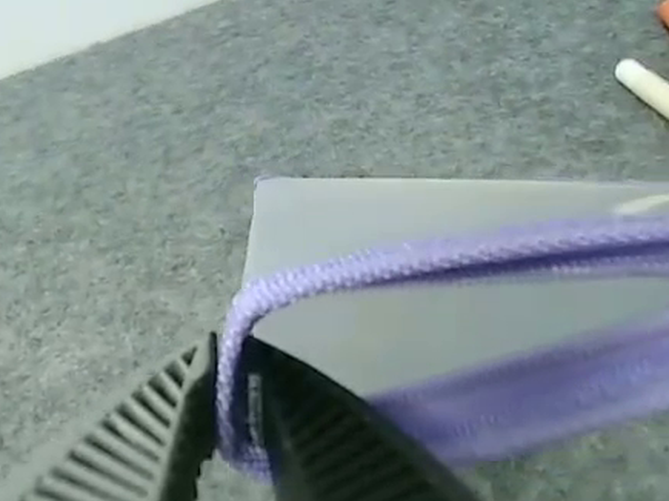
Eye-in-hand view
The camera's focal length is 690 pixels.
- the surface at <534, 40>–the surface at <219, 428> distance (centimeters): 34.6
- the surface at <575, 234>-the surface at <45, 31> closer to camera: surface at <575, 234>
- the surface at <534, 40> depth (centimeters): 40.1
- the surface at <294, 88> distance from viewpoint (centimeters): 40.4
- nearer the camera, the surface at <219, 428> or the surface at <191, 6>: surface at <219, 428>
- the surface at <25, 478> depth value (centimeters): 8.9
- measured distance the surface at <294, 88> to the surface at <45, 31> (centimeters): 18.3
